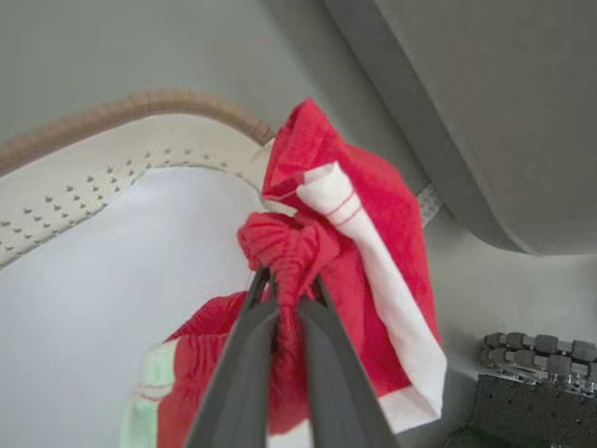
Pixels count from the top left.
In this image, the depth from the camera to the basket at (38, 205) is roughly 7 in.
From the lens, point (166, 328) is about 9 in away.
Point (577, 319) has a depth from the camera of 24 in.
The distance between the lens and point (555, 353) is 13 in.
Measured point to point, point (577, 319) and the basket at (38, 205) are 34 in apart.
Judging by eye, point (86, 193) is 8 in from the camera.
